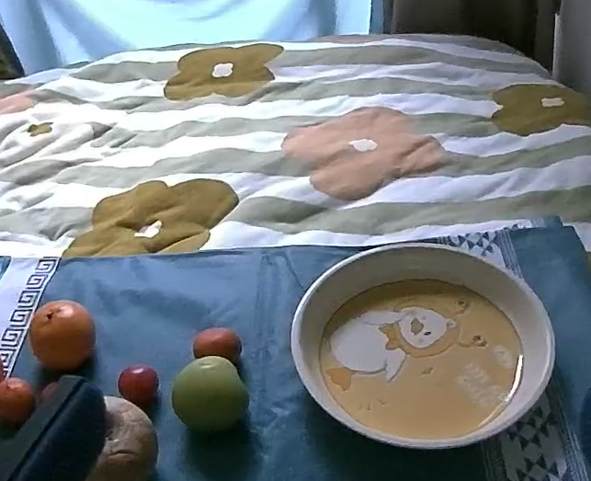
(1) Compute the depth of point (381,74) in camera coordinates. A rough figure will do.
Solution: About 121 cm.
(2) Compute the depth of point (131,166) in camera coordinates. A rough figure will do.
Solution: About 104 cm.
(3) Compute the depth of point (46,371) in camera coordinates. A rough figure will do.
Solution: About 45 cm.
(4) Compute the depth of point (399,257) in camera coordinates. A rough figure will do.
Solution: About 48 cm.
